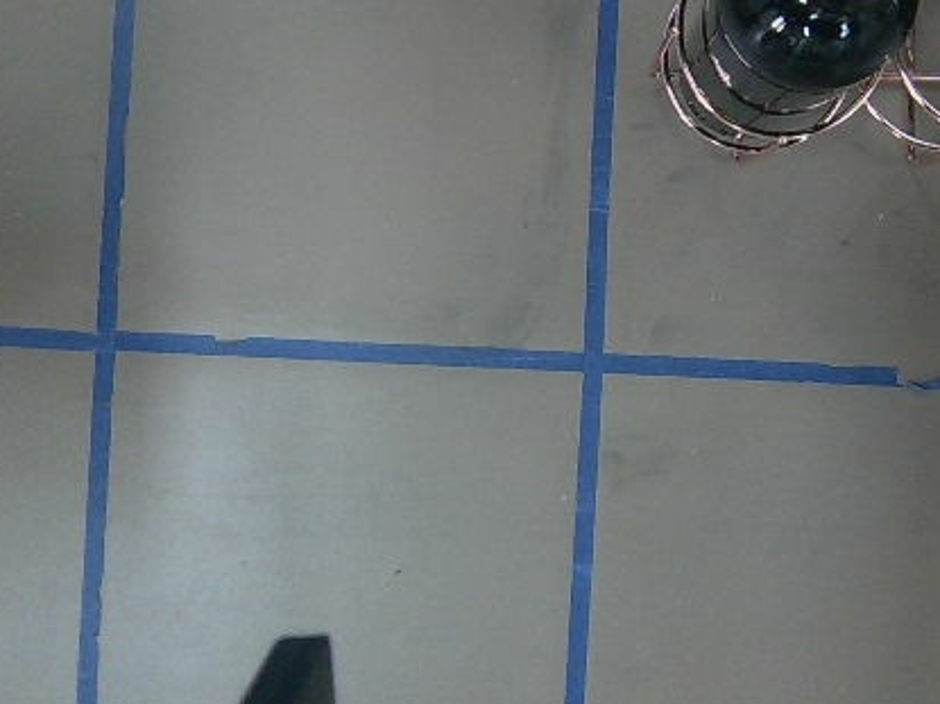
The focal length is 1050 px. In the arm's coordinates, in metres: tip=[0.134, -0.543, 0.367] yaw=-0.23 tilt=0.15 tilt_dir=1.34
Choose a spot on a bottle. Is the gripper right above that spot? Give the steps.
Bottle: at (807, 5)
Spot straight below the gripper: (598, 422)
Offset right in the picture: about 0.070 m
Offset up in the picture: about 0.155 m
Picture right, in the arm's axes = (cos(yaw), sin(yaw)) = (cos(-0.23), sin(-0.23)) = (0.974, -0.228)
Picture up, in the arm's axes = (-sin(yaw), cos(yaw)) = (0.228, 0.974)
Move = offset right * picture right + offset up * picture up = 0.070 * (0.974, -0.228) + 0.155 * (0.228, 0.974) = (0.104, 0.135) m
Target = tip + move = (0.134, -0.543) + (0.104, 0.135) = (0.238, -0.408) m
Length of the move = sqrt(0.104^2 + 0.135^2) = 0.170 m
Lined up (within 0.02 m)? 0.170 >= 0.02, so no
